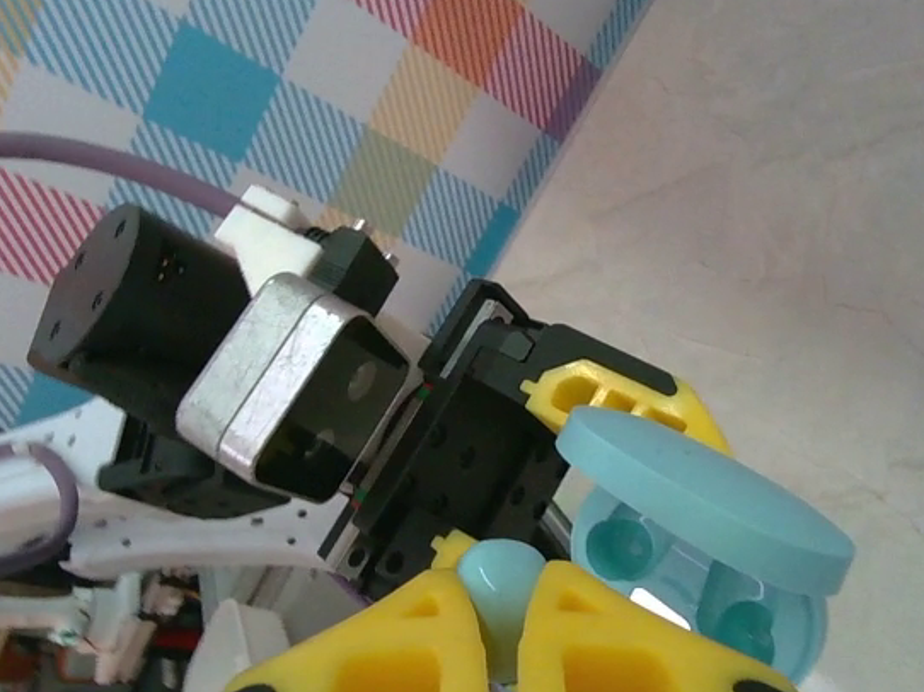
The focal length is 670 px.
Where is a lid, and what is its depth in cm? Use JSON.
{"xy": [739, 517], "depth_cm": 10.8}
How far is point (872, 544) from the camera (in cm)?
34.0
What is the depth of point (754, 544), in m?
0.11
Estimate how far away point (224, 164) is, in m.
0.61
